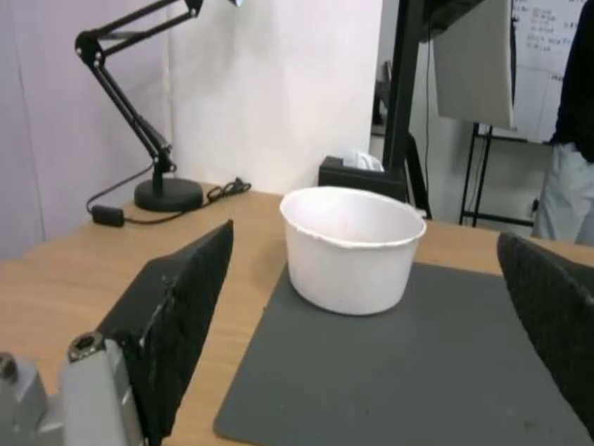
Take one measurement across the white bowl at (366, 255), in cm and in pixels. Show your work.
True size ≈ 18.0 cm
Edge pixels: (286, 235), (410, 266)
Size in pixels = √((410 − 286)² + (266 − 235)²) = 128 px
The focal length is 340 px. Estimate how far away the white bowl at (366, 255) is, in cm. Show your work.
Depth = focal length × true size / size in pixels = 340 × 18.0 / 128 = 47.8 cm
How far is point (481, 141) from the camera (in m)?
2.782
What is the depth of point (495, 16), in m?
1.575
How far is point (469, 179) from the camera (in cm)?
285.6
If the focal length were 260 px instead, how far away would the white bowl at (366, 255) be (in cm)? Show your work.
Depth = focal length × true size / size in pixels = 260 × 18.0 / 128 = 36.6 cm
